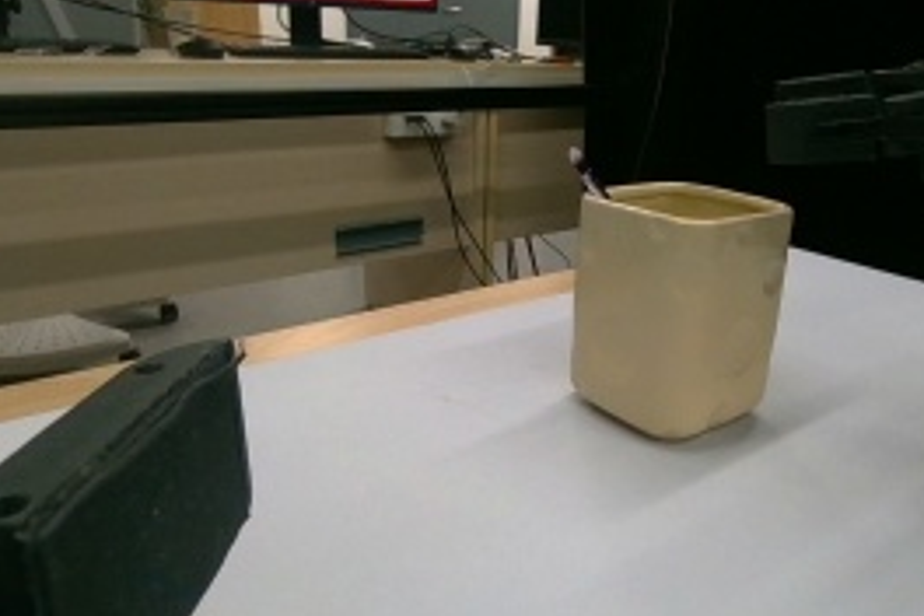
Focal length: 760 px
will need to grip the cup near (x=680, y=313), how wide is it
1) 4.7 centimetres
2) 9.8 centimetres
2
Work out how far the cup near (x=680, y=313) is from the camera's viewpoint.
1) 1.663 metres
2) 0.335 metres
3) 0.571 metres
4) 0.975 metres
2
